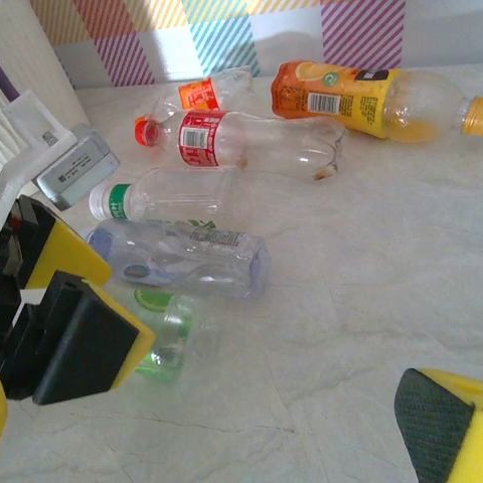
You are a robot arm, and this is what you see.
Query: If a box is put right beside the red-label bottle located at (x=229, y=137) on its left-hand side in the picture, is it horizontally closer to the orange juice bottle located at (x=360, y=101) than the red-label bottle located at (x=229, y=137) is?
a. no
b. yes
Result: a.
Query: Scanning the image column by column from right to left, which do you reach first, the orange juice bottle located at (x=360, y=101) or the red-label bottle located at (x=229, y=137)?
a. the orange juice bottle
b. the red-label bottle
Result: a.
